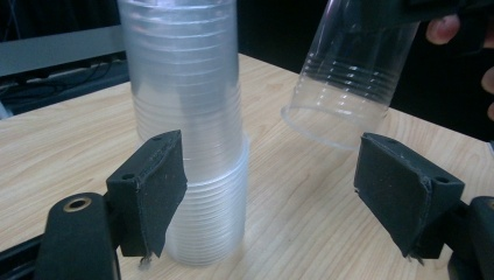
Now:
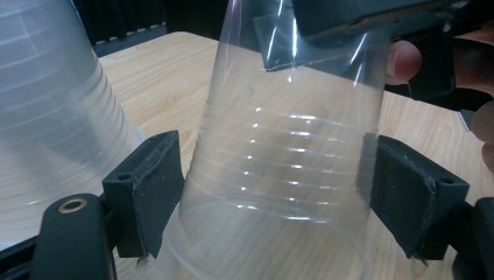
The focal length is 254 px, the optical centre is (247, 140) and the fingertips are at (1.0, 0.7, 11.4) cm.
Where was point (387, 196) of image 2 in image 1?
[421, 178]
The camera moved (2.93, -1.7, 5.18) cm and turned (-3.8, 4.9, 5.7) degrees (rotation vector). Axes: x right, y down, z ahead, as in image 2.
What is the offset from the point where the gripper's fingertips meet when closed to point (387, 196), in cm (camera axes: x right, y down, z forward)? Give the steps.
Same point in image 1: (421, 178)
Lens distortion: small
With the camera's turn undone = (421, 178) rotated by (3.8, -4.9, -5.7) degrees = (392, 144)
Disparity in y = 144 − 196 = -52 px
Pixels from centre = 144 − 140 = 4 px
Depth = (focal length × move down − pixels from centre × move ahead) ÷ disparity = (254 × (-1.7) − 4 × 5.18) ÷ (-52) = (-431.8 − 20.72) ÷ (-52) = -452.52 ÷ (-52) = 8.7 cm
Right of the camera = (x − centre x) × depth ÷ focal length = (387 − 247) × 8.7 ÷ 254 = 4.8 cm
Down from the camera = (y − centre y) × depth ÷ focal length = (196 − 140) × 8.7 ÷ 254 = 1.9 cm
Offset = (right, down, depth) − fingertips = (4.8, 1.9, 8.7) − (1.0, 0.7, 11.4) = (3.8, 1.2, -2.7) cm
Between the fingers? maybe
